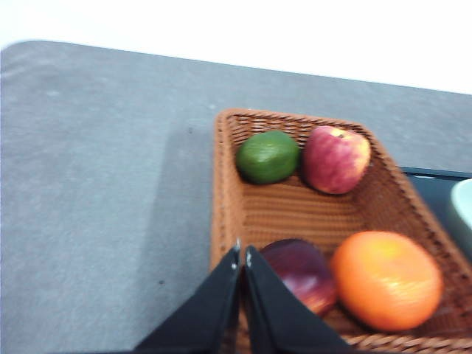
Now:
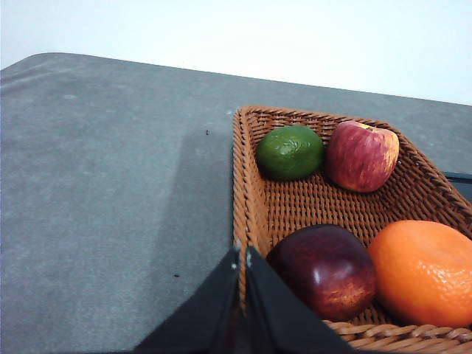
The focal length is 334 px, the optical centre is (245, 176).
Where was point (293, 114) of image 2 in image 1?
[271, 117]
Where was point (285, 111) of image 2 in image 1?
[264, 114]
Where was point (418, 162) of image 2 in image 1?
[386, 168]
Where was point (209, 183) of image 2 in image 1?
[191, 186]
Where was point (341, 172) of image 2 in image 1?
[315, 177]
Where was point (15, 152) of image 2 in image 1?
[3, 158]
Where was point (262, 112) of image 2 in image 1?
[242, 115]
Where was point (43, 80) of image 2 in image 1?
[24, 75]
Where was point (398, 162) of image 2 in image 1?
[370, 164]
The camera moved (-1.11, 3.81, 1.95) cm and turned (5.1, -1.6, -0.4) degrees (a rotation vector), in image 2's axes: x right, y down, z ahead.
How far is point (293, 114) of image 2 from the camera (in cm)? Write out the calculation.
In image 1: (271, 117)
Lens distortion: small
Corrected for the turn = (271, 117) rotated by (-5.1, 1.6, 0.4) degrees = (280, 147)
Shift in y = 147 − 114 = 33 px
Pixels from centre = 147 − 176 = -29 px
Depth = (focal length × move down − pixels from centre × move ahead) ÷ shift = (334 × 3.81 − (-29) × 1.95) ÷ 33 = (1272.54 − (-56.55)) ÷ 33 = 1329.09 ÷ 33 = 40.3 cm
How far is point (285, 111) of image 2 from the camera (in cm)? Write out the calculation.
In image 1: (264, 114)
Lens distortion: small
Corrected for the turn = (264, 114) rotated by (-5.1, 1.6, 0.4) degrees = (273, 144)
Shift in y = 144 − 111 = 33 px
Pixels from centre = 144 − 176 = -32 px
Depth = (focal length × move down − pixels from centre × move ahead) ÷ shift = (334 × 3.81 − (-32) × 1.95) ÷ 33 = (1272.54 − (-62.4)) ÷ 33 = 1334.94 ÷ 33 = 40.5 cm
